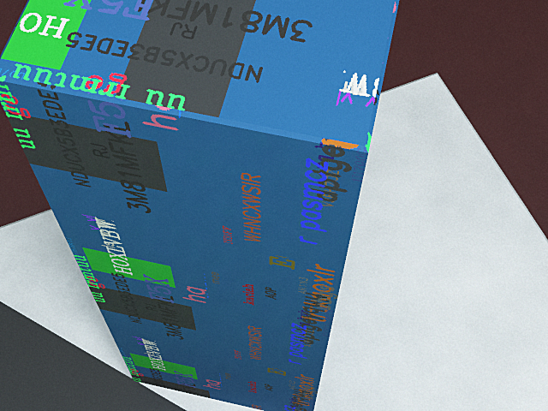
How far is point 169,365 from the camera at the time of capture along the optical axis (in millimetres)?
295

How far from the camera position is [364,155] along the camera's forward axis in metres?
0.148

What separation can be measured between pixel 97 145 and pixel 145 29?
0.085 ft

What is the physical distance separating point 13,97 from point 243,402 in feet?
0.630

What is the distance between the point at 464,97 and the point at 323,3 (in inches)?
49.33

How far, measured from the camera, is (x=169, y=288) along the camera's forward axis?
0.228 meters

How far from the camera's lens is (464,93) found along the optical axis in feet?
4.499

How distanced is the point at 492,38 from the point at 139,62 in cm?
136.7

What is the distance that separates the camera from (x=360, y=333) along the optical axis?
34.1 cm

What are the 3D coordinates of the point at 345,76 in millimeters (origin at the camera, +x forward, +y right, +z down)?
(154, 14, -25)

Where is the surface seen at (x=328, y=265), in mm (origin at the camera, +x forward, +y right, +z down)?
(192, 13, 14)

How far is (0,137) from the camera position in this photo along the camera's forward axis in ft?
4.323

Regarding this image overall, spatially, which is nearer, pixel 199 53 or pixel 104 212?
pixel 199 53

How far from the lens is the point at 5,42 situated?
1.413 m

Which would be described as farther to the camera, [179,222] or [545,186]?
[545,186]

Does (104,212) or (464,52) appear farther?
(464,52)

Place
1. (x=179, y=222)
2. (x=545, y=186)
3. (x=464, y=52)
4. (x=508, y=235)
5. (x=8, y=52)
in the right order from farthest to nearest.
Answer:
(x=464, y=52) → (x=545, y=186) → (x=508, y=235) → (x=179, y=222) → (x=8, y=52)

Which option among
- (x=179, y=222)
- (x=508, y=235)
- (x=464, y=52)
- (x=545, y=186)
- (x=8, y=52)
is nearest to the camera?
(x=8, y=52)

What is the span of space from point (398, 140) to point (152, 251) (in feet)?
0.676

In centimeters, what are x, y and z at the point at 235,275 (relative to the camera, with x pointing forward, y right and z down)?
(20.9, -1.0, 1.8)

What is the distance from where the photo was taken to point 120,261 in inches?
8.62

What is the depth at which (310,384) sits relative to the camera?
27.7 cm
